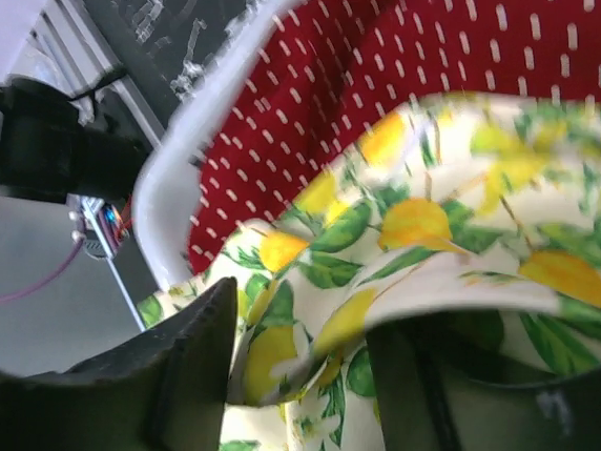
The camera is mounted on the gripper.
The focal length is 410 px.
Which sits further from the lens, the lemon-print skirt at (423, 222) or the point at (75, 165)?
a) the lemon-print skirt at (423, 222)
b) the point at (75, 165)
-> b
how about the point at (233, 172), is it farther than 31cm from the camera
a) Yes
b) No
-> b
Guess how far the point at (283, 31) is from the lens.
a) 20cm
b) 40cm
-> a
